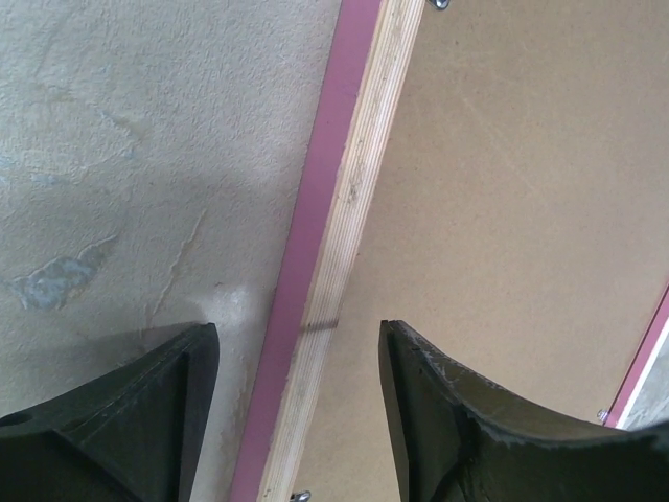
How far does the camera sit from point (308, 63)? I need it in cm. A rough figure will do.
14
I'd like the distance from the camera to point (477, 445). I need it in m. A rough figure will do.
0.07
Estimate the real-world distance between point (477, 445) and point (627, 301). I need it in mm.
311
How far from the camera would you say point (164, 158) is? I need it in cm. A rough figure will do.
12
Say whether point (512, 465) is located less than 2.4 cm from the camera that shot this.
No.
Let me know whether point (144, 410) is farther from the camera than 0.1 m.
No.
